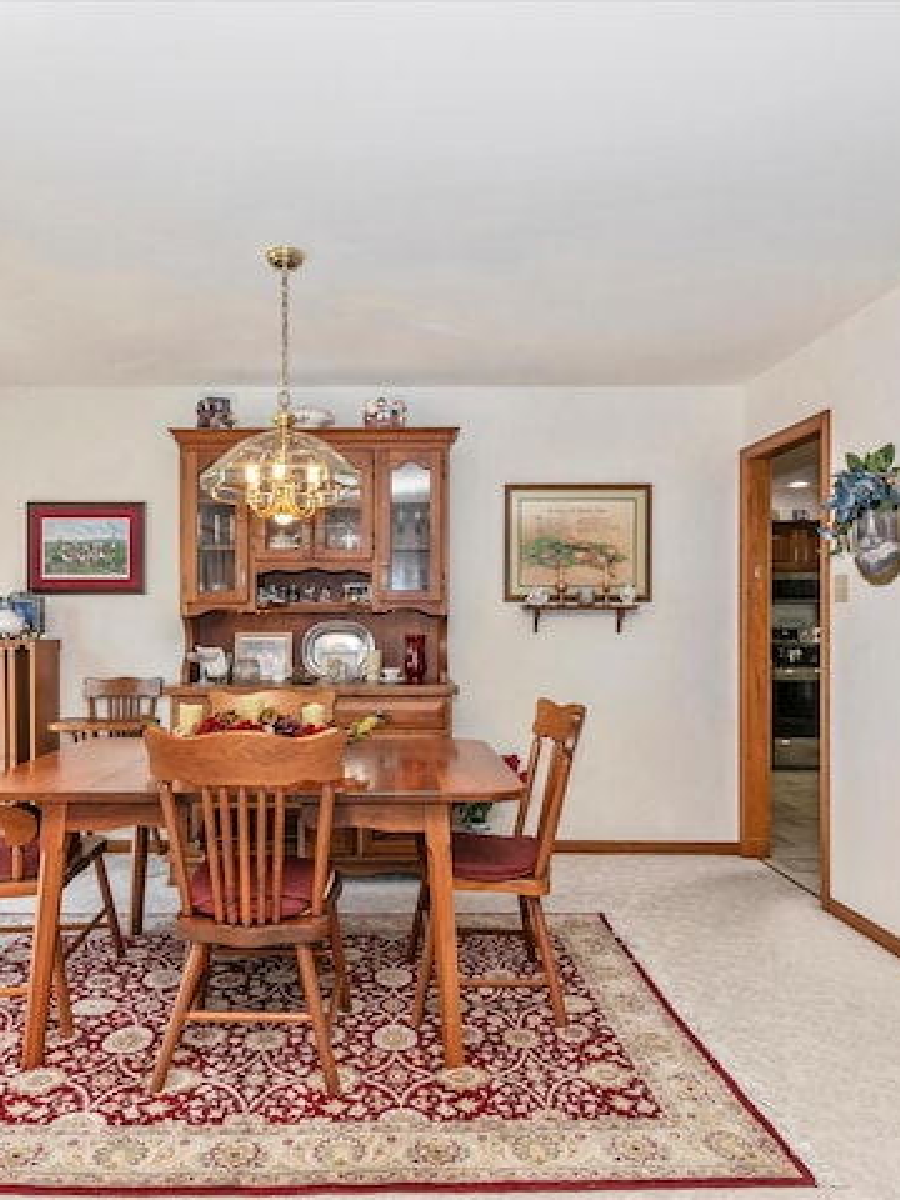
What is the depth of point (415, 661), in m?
4.58
